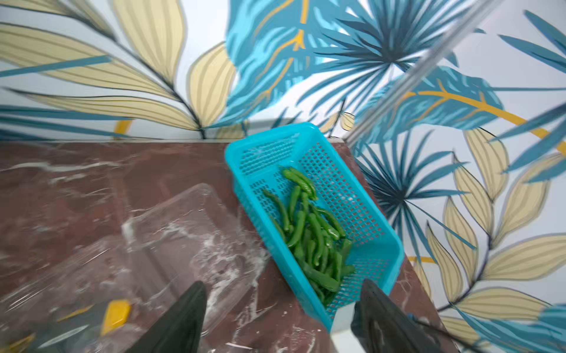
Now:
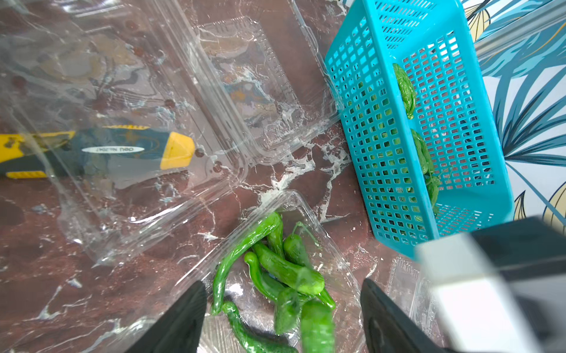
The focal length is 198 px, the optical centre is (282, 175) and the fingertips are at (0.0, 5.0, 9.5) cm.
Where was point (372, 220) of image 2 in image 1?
[298, 299]
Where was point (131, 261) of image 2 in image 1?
out of view
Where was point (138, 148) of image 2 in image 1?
[83, 326]
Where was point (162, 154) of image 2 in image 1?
[102, 324]
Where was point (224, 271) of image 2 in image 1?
out of view
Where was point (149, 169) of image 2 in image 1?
[93, 340]
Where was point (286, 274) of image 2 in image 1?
out of view
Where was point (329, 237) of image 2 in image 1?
[261, 332]
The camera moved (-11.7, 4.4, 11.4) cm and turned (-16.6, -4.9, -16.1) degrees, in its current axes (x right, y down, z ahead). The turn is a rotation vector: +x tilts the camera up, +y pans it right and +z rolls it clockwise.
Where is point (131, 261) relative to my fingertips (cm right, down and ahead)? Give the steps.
In image 1: out of view, so can't triangulate
Estimated depth ≈ 16.7 cm
Right of the camera ≈ -12.7 cm
Down from the camera ≈ 6.7 cm
Offset = (right, down, depth) - fingertips = (-12.7, 6.7, 16.7) - (0.0, 5.0, 9.5) = (-12.7, 1.7, 7.2) cm
If I closed now, would that point be between the fingertips? no
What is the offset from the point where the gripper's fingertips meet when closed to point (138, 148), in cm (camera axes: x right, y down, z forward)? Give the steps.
In image 1: (83, 326)
Lens distortion: small, but non-square pixels can throw off triangulation
Estimated depth ≈ 16.1 cm
Right of the camera = (x - centre x) × depth / focal length = (138 - 282) × 16.1 / 198 = -11.7 cm
Down from the camera = (y - centre y) × depth / focal length = (148 - 175) × 16.1 / 198 = -2.2 cm
Offset = (right, down, depth) - fingertips = (-11.7, -2.2, 16.1) - (0.0, 5.0, 9.5) = (-11.7, -7.2, 6.6) cm
If I closed now, would that point be between the fingertips? no
